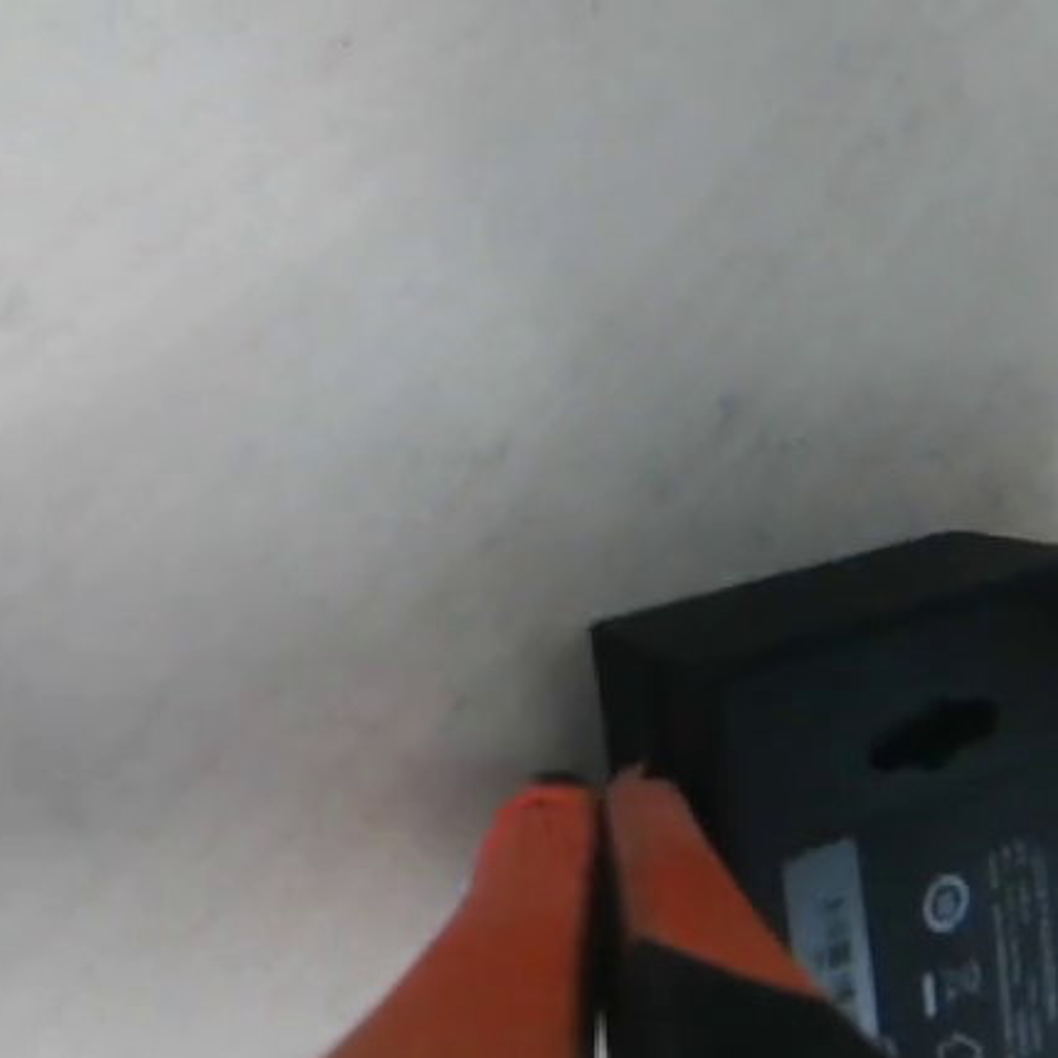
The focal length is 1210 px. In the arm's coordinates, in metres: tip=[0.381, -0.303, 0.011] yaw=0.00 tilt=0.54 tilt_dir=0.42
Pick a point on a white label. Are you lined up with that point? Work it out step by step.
White label: pixel (827, 918)
Going straight down, the gripper lands at: (556, 822)
Gap right in the image ≈ 0.016 m
Gap up in the image ≈ -0.005 m
Image right, in the arm's axes = (cos(yaw), sin(yaw)) = (cos(0.00), sin(0.00)) = (1.000, 0.000)
Image up, in the arm's axes = (-sin(yaw), cos(yaw)) = (0.000, 1.000)
Move = gap right × image right + gap up × image up = 0.016 × (1.000, 0.000) + (-0.005) × (0.000, 1.000) = (0.016, -0.005) m
Target = tip + move = (0.381, -0.303) + (0.016, -0.005) = (0.397, -0.308) m
Length of the move = √(0.016² + (-0.005)²) = 0.017 m
Lined up (within 0.02 m)? 0.017 < 0.02, so yes
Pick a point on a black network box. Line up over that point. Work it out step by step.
Black network box: pixel (881, 726)
Going straight down, the gripper lands at: (556, 822)
Gap right in the image ≈ 0.023 m
Gap up in the image ≈ 0.013 m
Image right, in the arm's axes = (cos(yaw), sin(yaw)) = (cos(0.00), sin(0.00)) = (1.000, 0.000)
Image up, in the arm's axes = (-sin(yaw), cos(yaw)) = (0.000, 1.000)
Move = gap right × image right + gap up × image up = 0.023 × (1.000, 0.000) + 0.013 × (0.000, 1.000) = (0.023, 0.013) m
Target = tip + move = (0.381, -0.303) + (0.023, 0.013) = (0.404, -0.290) m
Length of the move = √(0.023² + 0.013²) = 0.026 m
Lined up to begin with (within 0.02 m)? 0.026 ≥ 0.02, so no
